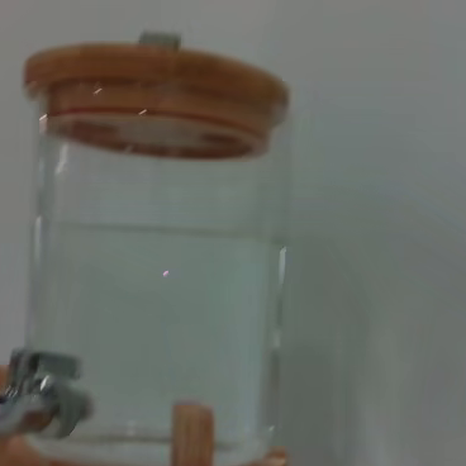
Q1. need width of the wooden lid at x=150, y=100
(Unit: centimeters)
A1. 5.3 cm.

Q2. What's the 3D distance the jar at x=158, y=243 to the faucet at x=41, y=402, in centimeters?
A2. 10.2 cm.

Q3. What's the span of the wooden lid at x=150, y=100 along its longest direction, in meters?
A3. 0.142 m.

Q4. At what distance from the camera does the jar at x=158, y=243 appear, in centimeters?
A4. 40.1 cm.

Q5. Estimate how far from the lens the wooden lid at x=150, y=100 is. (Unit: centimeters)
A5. 39.4 cm.

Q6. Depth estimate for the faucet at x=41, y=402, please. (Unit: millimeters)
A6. 398 mm.

